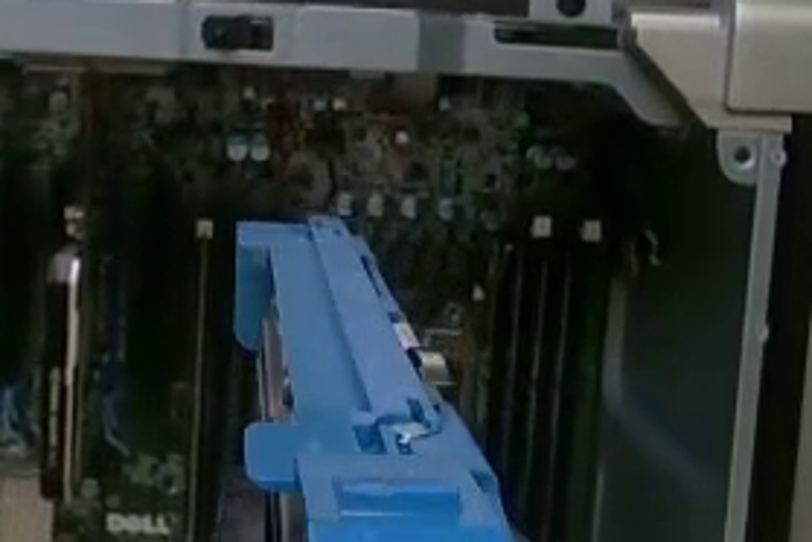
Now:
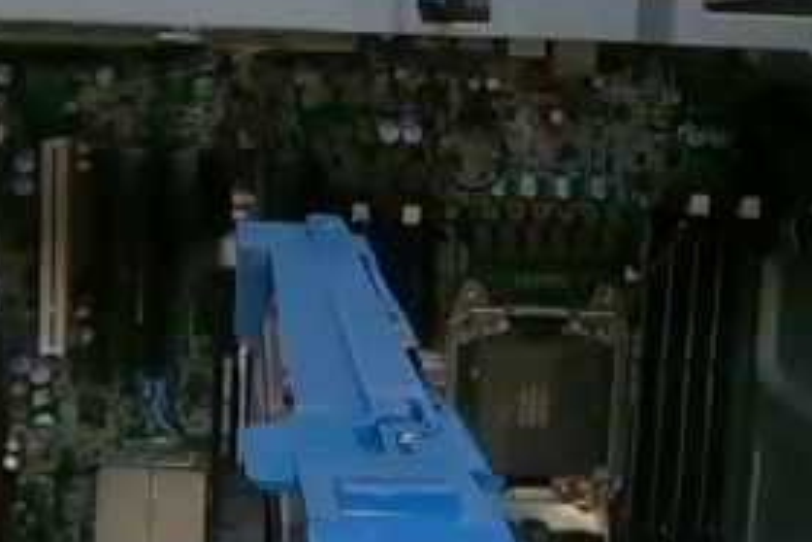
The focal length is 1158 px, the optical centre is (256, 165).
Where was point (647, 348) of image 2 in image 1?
[495, 367]
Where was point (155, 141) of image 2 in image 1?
[10, 154]
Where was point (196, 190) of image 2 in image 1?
[49, 204]
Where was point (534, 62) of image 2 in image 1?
[378, 84]
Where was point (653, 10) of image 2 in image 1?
[440, 41]
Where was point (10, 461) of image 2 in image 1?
out of view
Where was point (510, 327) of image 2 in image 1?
hidden
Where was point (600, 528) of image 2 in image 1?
out of view
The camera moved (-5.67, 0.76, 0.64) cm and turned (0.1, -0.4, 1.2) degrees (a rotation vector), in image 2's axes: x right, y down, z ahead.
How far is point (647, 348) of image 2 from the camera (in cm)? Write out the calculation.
In image 1: (495, 367)
Lens distortion: small
With the camera's turn undone = (495, 367) rotated by (-0.1, 0.4, -1.2) degrees = (508, 364)
Parallax in x = 508 − 647 = -139 px
Pixels from centre = 508 − 256 = 252 px
Depth = (focal length × move right − pixels from centre × move ahead) / parallax = (1158 × (-5.67) − 252 × 0.64) / (-139) = (-6565.86 − 161.28) / (-139) = -6727.14 / (-139) = 48.4 cm
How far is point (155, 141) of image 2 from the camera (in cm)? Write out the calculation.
In image 1: (10, 154)
Lens distortion: small
With the camera's turn undone = (10, 154) rotated by (-0.1, 0.4, -1.2) degrees = (18, 161)
Parallax in x = 18 − 155 = -137 px
Pixels from centre = 18 − 256 = -238 px
Depth = (focal length × move right − pixels from centre × move ahead) / parallax = (1158 × (-5.67) − (-238) × 0.64) / (-137) = (-6565.86 − (-152.32)) / (-137) = -6413.54 / (-137) = 46.8 cm
